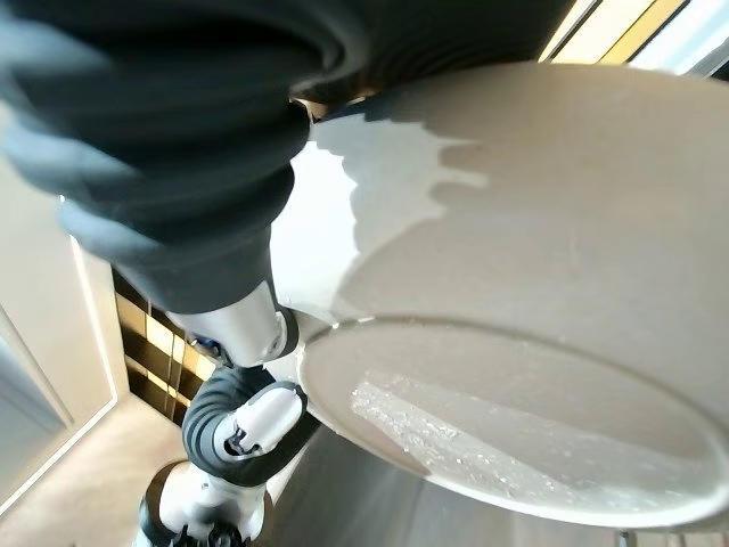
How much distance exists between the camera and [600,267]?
0.072m

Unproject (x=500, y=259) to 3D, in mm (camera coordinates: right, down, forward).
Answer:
(34, -7, 80)

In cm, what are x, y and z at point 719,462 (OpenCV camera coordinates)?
(9.3, 4.3, 8.8)

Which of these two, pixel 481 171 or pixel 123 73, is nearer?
pixel 123 73

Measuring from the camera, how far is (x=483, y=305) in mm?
86

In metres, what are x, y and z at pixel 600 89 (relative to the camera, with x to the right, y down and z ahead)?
(0.044, -0.035, 0.062)

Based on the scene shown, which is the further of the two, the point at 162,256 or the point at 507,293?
the point at 507,293

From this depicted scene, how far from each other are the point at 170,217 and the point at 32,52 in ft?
0.081

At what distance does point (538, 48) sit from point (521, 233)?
0.113 feet

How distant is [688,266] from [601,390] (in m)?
0.037

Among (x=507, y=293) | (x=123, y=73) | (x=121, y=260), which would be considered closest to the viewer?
(x=123, y=73)

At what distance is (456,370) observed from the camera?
4.24 inches

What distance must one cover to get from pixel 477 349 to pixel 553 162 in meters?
0.048

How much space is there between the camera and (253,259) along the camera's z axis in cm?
7.8

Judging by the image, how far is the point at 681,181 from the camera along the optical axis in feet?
0.203

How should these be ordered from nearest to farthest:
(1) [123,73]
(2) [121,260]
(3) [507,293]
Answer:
(1) [123,73]
(2) [121,260]
(3) [507,293]

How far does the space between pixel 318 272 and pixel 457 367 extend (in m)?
0.049

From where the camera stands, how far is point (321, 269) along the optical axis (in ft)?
0.338

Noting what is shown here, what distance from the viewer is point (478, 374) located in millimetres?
104

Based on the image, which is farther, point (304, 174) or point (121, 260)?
point (304, 174)

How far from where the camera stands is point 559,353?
8.5 centimetres

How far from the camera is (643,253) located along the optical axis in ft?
0.224
